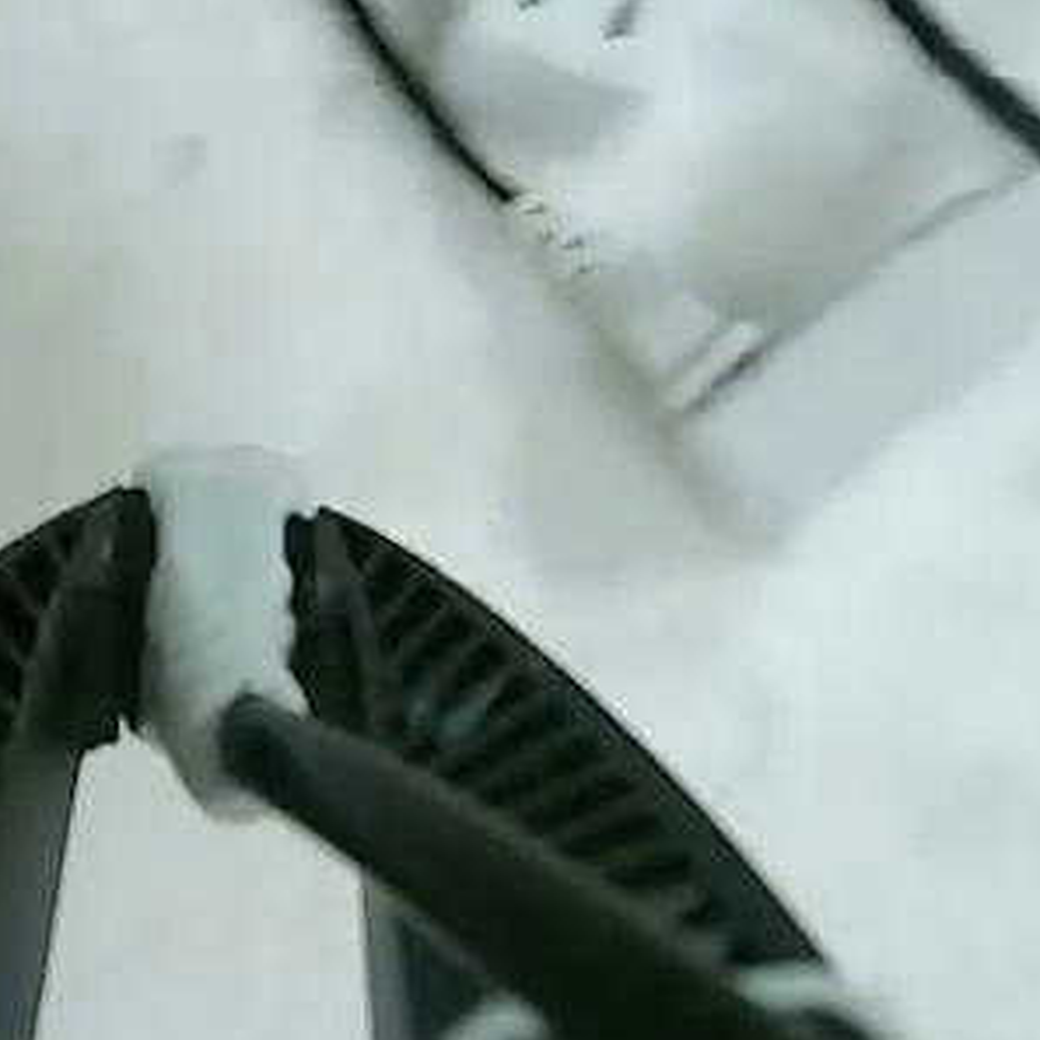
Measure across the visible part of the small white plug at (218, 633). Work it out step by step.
Physical size ≈ 1.2 cm
Opposite edges: (143, 635), (294, 633)
Apparent size = sqrt((294 - 143)^2 + (635 - 633)^2) = 151 px
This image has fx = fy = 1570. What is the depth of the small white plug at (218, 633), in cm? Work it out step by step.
Distance from the camera = focal length * physical size / apparent size = 1570 * 1.2 / 151 = 12.5 cm
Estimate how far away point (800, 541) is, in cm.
20.2
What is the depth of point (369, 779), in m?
0.086
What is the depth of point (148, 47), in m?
0.217
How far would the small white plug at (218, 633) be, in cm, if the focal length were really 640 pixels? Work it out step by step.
Distance from the camera = focal length * physical size / apparent size = 640 * 1.2 / 151 = 5.1 cm
